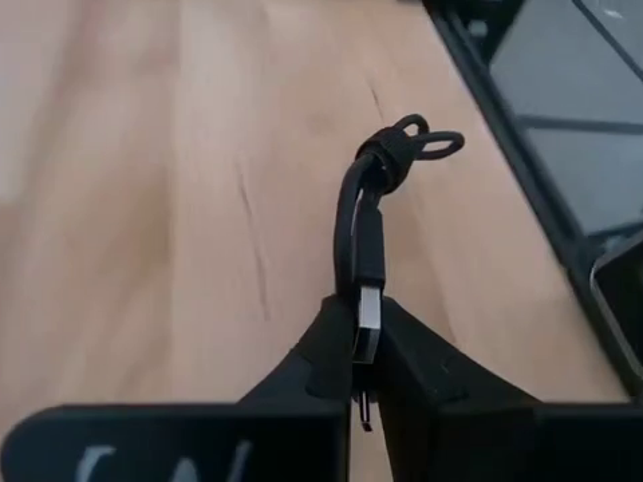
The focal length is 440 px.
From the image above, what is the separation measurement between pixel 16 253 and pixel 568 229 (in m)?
0.208

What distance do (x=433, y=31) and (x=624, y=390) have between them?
216 mm

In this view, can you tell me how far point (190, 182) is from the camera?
0.537 feet

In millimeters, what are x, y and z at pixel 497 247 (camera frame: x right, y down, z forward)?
(71, 2, 173)

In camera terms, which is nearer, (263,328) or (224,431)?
(224,431)

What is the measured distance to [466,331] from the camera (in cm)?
14.9

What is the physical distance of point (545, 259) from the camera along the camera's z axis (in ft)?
0.574

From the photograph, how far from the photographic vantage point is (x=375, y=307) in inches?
3.79

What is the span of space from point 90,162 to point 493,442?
0.537 ft

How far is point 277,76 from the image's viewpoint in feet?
0.688

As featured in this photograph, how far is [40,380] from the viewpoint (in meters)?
0.117

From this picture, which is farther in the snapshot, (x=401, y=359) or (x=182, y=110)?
(x=182, y=110)

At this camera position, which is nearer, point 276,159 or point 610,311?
point 610,311

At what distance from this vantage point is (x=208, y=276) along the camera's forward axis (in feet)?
0.469

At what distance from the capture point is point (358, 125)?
0.200m

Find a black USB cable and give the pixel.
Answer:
[352, 229]

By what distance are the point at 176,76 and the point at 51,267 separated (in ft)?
0.342

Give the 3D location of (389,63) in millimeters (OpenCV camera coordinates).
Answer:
(36, -96, 234)
